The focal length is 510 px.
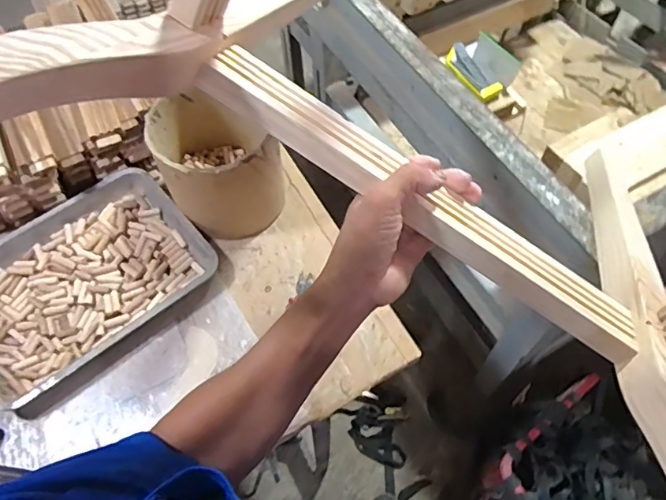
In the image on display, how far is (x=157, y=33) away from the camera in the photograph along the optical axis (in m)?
0.365

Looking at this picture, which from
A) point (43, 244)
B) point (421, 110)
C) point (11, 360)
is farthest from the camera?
point (421, 110)

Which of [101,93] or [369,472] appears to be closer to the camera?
[101,93]

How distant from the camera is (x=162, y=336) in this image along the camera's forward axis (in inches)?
32.80

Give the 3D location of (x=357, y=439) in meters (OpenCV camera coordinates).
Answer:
(0.071, 0.549, 1.481)

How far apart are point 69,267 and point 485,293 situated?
3.039 ft

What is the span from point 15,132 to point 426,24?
1.098 metres

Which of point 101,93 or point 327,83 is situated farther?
point 327,83

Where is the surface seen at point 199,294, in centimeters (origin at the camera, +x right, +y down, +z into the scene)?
(-22.7, 7.6, 87.3)

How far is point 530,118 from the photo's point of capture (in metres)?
1.606

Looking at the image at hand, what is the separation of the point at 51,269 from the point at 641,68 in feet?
5.792

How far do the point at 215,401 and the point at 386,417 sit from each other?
1150 millimetres

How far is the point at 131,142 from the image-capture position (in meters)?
0.934

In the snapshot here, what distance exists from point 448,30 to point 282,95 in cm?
121.1

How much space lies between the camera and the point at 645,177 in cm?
91.0

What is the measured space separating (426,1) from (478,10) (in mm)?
367

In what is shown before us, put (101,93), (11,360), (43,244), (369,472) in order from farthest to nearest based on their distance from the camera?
1. (369,472)
2. (43,244)
3. (11,360)
4. (101,93)

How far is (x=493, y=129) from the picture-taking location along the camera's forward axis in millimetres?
973

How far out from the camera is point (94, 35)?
32.8 centimetres

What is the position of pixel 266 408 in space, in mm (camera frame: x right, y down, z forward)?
(-55, 131, 421)

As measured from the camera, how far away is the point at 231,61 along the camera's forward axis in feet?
1.404

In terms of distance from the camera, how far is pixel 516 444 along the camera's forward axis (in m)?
1.124

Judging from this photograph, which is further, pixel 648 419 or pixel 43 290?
pixel 43 290
